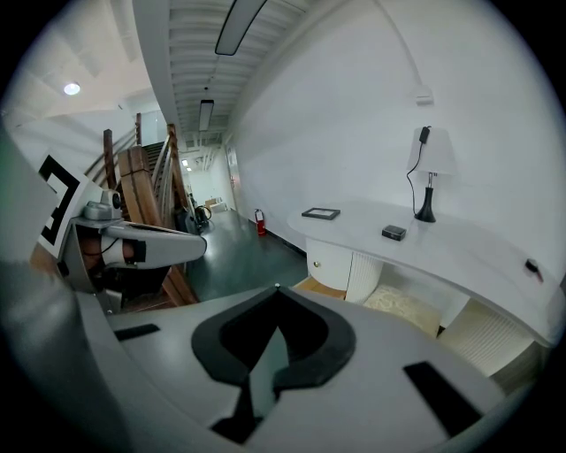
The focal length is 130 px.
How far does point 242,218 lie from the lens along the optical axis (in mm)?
3399

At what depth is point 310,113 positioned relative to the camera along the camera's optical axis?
2.924 ft

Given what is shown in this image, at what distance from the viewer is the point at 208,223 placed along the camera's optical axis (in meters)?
3.491

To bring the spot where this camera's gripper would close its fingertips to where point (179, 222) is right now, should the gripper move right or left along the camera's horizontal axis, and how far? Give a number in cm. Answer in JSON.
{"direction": "left", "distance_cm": 152.8}

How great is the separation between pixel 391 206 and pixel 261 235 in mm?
1987

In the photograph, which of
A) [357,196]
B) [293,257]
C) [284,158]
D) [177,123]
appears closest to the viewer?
[357,196]

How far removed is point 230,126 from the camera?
8.602 ft

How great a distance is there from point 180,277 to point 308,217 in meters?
0.933

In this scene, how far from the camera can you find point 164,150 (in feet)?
4.965

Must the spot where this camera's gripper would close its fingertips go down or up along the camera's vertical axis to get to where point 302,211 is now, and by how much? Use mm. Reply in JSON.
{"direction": "up", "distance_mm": 115}

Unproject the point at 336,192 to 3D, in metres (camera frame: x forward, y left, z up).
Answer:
(0.950, -0.411, 0.235)

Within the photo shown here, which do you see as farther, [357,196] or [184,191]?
[184,191]

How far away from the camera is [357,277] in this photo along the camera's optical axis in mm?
481

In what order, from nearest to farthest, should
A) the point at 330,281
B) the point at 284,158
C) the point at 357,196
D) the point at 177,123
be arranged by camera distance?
the point at 330,281, the point at 357,196, the point at 284,158, the point at 177,123

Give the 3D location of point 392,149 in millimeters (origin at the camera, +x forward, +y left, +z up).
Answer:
(537, -588, 397)

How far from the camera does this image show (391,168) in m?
0.577

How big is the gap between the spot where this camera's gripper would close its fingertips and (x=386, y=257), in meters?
0.313

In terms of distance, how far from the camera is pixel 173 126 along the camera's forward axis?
1.884 m

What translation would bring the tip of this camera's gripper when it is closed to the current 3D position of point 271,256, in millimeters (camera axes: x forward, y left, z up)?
(1597, 119, -367)

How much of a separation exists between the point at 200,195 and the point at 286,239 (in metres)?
3.273

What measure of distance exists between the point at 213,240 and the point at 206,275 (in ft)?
3.553

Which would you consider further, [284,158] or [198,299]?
[284,158]

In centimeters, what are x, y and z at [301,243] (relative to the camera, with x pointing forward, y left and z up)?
(154.9, -22.8, -23.5)

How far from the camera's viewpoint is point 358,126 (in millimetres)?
643

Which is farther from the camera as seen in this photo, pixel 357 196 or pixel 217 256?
pixel 217 256

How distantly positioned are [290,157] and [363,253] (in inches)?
48.25

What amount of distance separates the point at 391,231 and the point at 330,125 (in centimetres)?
85.8
